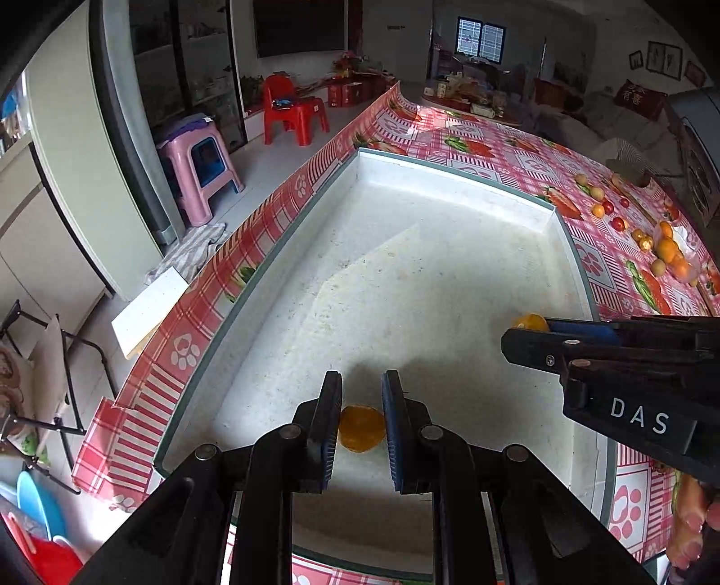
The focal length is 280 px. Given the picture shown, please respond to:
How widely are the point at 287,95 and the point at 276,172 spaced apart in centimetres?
81.1

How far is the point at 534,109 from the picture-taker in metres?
2.330

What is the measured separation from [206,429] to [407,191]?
0.258 meters

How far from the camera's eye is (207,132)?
93.3cm

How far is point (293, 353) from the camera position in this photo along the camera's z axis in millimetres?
149

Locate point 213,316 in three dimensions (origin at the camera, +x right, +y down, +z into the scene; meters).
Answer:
(-0.083, 0.005, 0.139)

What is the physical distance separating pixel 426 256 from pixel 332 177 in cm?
9.8

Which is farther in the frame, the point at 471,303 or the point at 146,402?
the point at 471,303

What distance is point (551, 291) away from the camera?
0.187 meters

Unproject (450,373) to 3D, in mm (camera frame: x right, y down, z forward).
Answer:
(48, 36, 144)

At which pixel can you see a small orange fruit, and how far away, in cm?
(361, 427), 11.0 cm

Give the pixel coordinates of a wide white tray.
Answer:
(450, 166)

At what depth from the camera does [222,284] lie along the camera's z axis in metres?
0.142

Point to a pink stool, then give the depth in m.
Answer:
(197, 175), 1.033 m

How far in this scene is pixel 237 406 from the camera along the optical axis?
5.06 inches

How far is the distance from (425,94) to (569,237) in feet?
6.840

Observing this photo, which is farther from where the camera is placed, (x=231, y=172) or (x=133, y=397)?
(x=231, y=172)

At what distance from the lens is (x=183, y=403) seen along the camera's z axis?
96 mm

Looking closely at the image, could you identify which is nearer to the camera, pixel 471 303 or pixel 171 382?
pixel 171 382

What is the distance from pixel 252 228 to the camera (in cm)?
15.7
